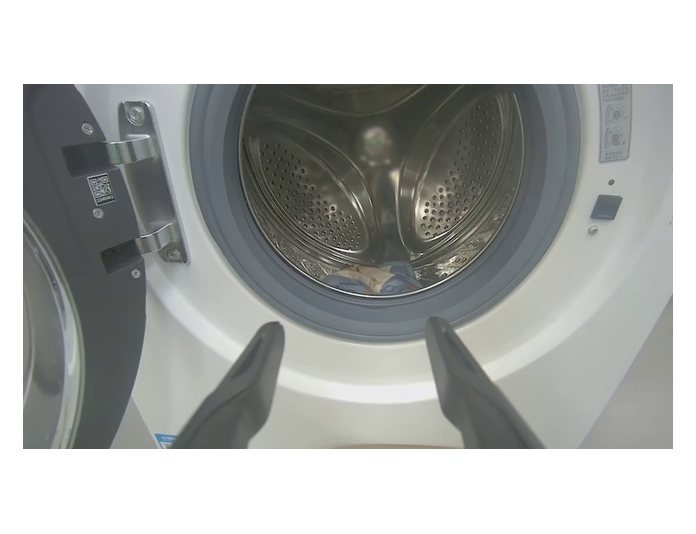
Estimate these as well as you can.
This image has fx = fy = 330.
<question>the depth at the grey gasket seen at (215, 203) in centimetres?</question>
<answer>31.3 centimeters</answer>
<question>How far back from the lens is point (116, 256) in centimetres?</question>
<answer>27.4 centimeters</answer>
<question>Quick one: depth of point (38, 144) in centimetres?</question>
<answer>20.8 centimeters</answer>
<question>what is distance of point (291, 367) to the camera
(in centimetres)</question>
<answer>39.7 centimeters</answer>
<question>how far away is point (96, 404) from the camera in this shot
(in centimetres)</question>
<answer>26.3 centimeters</answer>
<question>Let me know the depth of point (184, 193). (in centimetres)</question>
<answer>31.3 centimeters</answer>
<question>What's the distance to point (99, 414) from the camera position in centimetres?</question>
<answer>26.7 centimeters</answer>
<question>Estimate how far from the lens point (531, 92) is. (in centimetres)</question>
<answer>26.6 centimeters</answer>
